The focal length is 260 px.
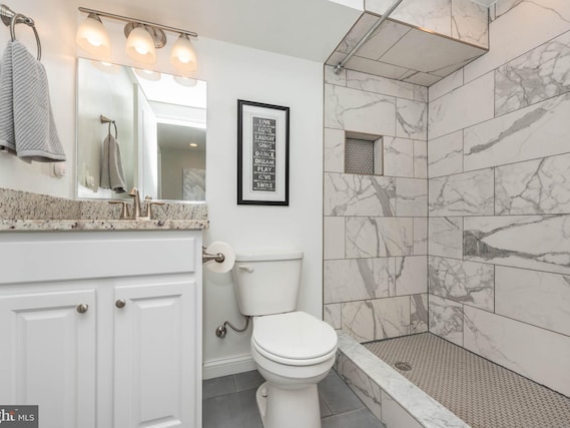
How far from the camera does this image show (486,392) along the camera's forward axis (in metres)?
1.33

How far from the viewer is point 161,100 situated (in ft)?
5.13

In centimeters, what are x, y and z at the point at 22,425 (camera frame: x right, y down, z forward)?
(-83, 67, 85)

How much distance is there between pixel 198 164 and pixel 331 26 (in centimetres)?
110

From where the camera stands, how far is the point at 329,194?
1.83 meters

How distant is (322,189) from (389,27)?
1.02 m

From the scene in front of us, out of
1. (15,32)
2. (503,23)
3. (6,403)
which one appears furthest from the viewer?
(503,23)

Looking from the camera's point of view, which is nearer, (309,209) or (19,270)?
(19,270)

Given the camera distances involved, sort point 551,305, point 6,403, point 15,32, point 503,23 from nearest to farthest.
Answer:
point 6,403 < point 15,32 < point 551,305 < point 503,23

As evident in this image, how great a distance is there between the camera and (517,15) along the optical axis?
4.97 feet

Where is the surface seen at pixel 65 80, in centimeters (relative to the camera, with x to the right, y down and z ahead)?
(-109, -66, 133)

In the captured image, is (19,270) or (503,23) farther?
(503,23)

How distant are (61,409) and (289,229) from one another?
4.18 feet

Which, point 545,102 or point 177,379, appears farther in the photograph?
point 545,102

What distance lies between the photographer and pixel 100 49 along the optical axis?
1.43 m

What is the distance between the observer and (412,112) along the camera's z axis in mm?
2055

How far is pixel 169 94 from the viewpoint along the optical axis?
5.15 ft

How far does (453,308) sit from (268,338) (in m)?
1.46

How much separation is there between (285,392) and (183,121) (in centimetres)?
150

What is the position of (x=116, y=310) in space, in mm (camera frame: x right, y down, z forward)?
(-591, 339, 939)

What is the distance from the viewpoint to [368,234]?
6.26ft

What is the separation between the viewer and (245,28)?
5.02 ft

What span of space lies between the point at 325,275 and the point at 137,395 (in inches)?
47.1
